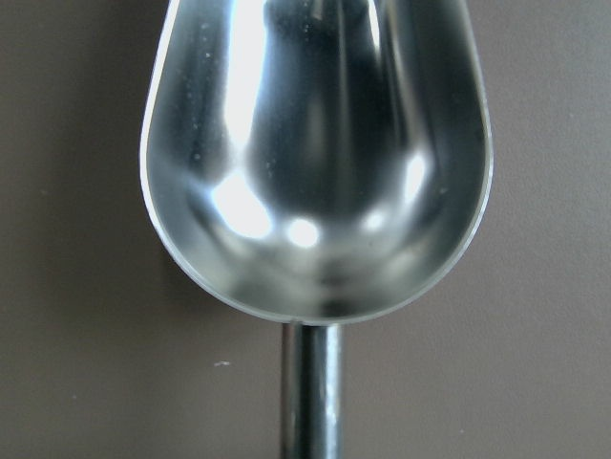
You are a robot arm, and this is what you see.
[request] Estimate depth: pixel (x=425, y=39).
Options: 11in | 6in
[reply] 6in
[request] Taking 10in as the threshold, is pixel (x=285, y=386) beyond it from the camera?
Options: No | Yes
[reply] No
[request] is pixel (x=171, y=139) behind pixel (x=84, y=238) depth-wise
Options: Yes | No
[reply] No
[request] Give the 3D distance separating pixel (x=418, y=269) and pixel (x=442, y=195). A rough figure will do.
[reply] 1in
[request] Any idea how far pixel (x=425, y=39) is from pixel (x=84, y=238)?
Options: 2in | 8in | 6in | 4in
[reply] 6in
[request] what depth is pixel (x=442, y=195) at
Options: 3in | 6in
[reply] 6in
[request] What's the z-distance of pixel (x=418, y=269) from the camera?
Options: 4in | 5in
[reply] 5in
[request] distance from camera to pixel (x=431, y=53)?
Options: 3in | 6in
[reply] 6in
